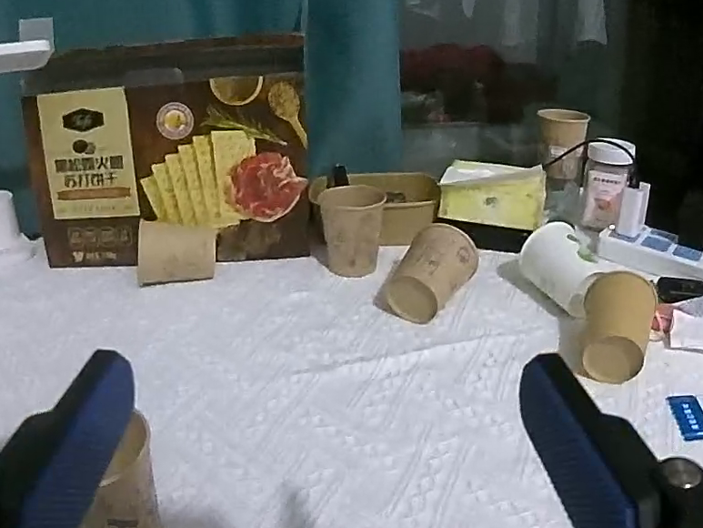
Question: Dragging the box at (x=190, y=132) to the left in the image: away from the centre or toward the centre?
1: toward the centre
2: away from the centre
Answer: 2

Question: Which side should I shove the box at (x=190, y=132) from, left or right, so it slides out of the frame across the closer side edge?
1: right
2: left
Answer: 1

